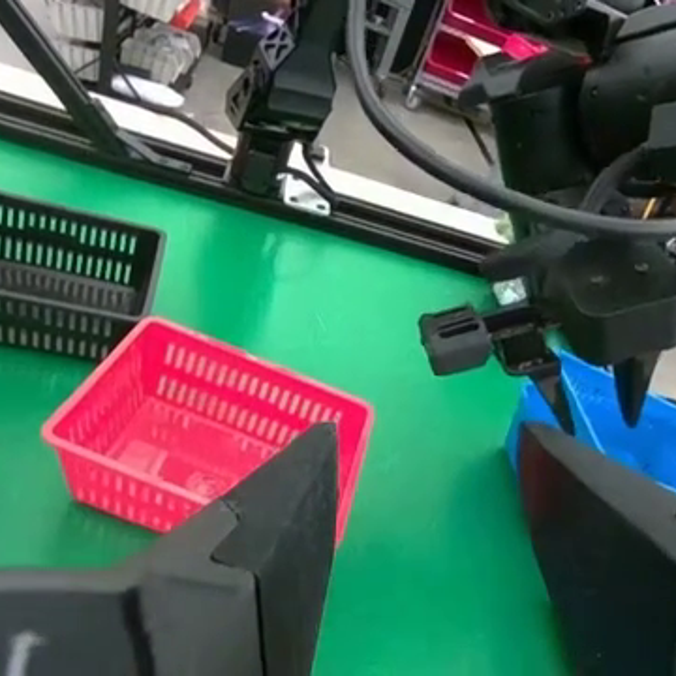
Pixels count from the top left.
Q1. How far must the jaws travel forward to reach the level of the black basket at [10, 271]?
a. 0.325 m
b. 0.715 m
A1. a. 0.325 m

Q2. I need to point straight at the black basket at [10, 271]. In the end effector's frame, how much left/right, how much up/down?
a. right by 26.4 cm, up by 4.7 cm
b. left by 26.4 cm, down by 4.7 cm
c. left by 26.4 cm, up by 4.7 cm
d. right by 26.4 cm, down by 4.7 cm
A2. b. left by 26.4 cm, down by 4.7 cm

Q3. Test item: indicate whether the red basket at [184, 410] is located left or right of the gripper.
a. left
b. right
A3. a. left

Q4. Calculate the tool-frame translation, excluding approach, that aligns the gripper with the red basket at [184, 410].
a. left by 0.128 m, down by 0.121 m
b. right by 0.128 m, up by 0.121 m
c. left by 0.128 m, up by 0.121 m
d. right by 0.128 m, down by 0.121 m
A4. a. left by 0.128 m, down by 0.121 m

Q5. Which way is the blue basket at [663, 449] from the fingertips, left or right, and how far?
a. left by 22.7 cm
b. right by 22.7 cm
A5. b. right by 22.7 cm

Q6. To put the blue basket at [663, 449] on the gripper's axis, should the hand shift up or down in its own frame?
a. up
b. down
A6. b. down

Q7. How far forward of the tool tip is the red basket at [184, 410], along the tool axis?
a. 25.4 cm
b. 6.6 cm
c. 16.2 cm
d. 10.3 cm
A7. a. 25.4 cm

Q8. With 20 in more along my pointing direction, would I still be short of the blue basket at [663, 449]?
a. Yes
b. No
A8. b. No

